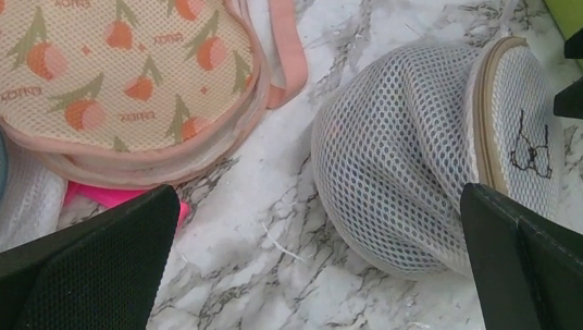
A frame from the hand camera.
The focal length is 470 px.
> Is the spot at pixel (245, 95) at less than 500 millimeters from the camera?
Yes.
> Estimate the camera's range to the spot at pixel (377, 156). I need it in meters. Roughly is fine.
0.28 meters.
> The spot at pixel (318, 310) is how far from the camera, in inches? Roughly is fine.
13 inches.
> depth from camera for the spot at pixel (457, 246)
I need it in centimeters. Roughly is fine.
27 centimeters.
